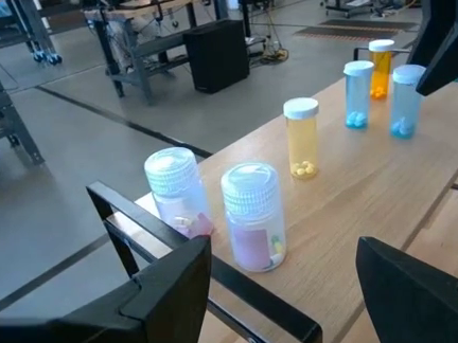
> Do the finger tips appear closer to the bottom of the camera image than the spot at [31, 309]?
No.
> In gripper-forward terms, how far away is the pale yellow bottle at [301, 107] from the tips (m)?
Approx. 0.172 meters.
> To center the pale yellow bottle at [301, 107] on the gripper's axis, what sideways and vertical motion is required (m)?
It needs 0.021 meters to the right and 0.028 meters up.
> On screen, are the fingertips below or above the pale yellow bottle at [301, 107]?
The fingertips appear below the pale yellow bottle at [301, 107] in the image.
